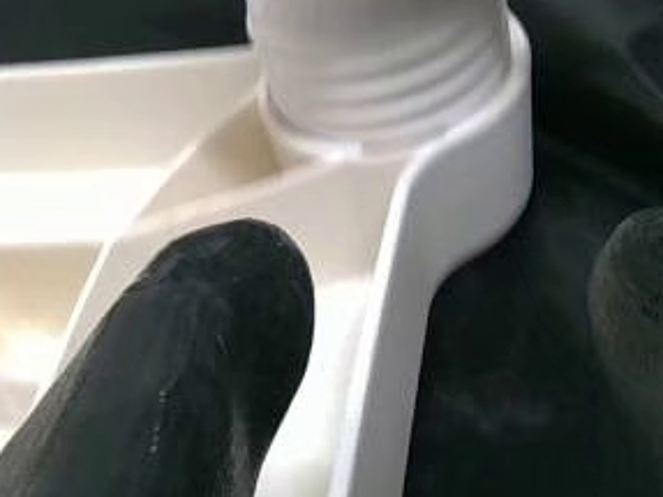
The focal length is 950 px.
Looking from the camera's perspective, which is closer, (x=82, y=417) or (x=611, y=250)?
(x=82, y=417)

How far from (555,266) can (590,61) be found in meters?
0.053

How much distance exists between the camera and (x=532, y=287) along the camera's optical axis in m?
0.181

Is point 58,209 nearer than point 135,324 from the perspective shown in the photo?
No

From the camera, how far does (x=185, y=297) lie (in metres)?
0.077

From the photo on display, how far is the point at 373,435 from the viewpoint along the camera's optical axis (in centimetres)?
13.3

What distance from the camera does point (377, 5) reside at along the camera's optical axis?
149 millimetres

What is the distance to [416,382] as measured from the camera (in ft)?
0.515

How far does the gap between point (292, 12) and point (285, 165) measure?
1.38 inches

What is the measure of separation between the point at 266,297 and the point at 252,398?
0.011 m

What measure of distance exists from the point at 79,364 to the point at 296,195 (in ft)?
0.316

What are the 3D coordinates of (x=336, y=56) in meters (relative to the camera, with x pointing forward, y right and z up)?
(0.156, 0.001, 0.033)

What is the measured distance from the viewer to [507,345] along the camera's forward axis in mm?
174

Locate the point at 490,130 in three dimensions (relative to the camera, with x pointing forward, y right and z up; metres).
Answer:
(0.166, 0.029, 0.021)

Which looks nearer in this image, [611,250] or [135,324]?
[135,324]

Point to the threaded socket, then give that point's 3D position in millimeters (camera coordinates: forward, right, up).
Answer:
[377,54], at (155, 8, 33)

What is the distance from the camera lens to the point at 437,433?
0.542ft

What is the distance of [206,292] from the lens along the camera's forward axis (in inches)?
3.07
